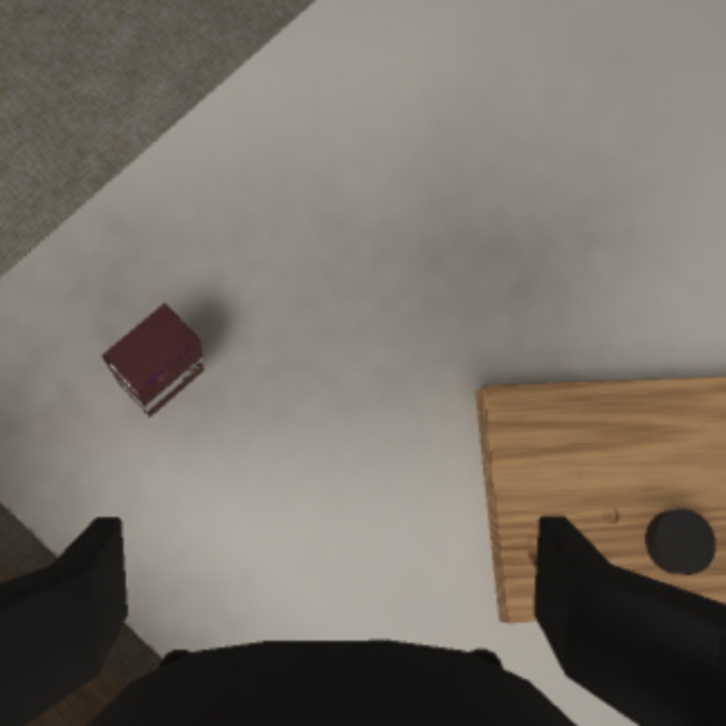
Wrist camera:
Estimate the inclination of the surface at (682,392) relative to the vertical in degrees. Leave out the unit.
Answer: 90
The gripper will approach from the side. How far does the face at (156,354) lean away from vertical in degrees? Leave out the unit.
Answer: 90
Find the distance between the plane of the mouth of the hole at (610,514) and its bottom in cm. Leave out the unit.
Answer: 0.4
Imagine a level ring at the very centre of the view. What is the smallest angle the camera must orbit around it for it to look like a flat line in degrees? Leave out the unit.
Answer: 73
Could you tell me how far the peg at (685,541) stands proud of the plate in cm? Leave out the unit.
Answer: 1.2
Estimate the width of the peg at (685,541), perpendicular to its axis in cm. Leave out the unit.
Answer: 3.8
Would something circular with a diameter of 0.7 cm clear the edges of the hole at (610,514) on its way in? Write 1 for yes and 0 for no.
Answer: 1
